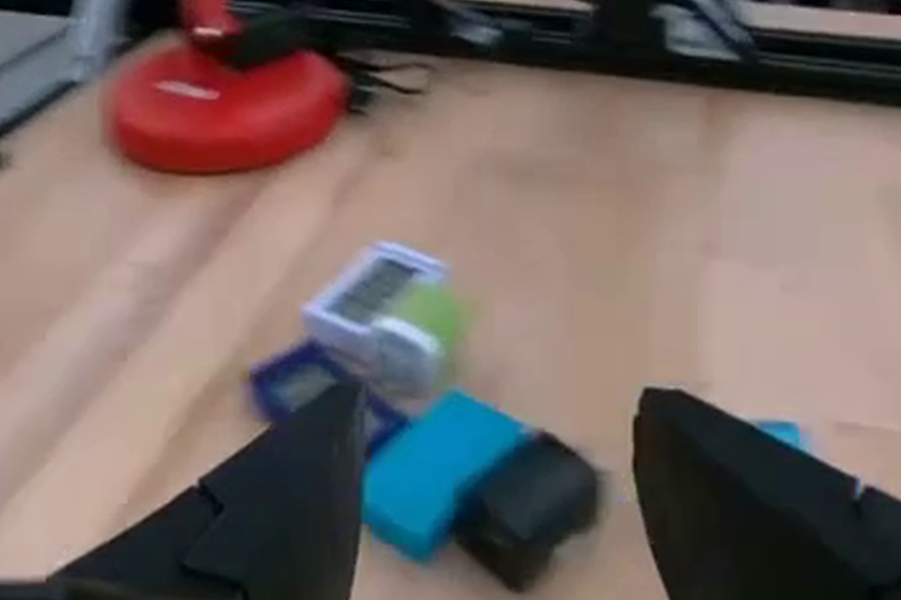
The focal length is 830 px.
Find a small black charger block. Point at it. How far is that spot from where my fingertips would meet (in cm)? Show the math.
Where the fingertips would meet: pixel (496, 419), depth: about 10.9 cm
Small black charger block: pixel (528, 509), depth: about 25.1 cm
Ahead = object depth - fingertip depth = 25.1 - 10.9 = 14.2 cm
Right of the fingertips: about 2.4 cm
Down from the fingertips: about 5.1 cm
Total distance = sqrt(ahead^2 + right^2 + down^2) = sqrt(14.2^2 + 2.4^2 + 5.1^2) = 15.3 cm
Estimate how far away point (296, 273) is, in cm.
39.7
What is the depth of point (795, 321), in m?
0.367
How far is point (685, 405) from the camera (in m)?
0.096
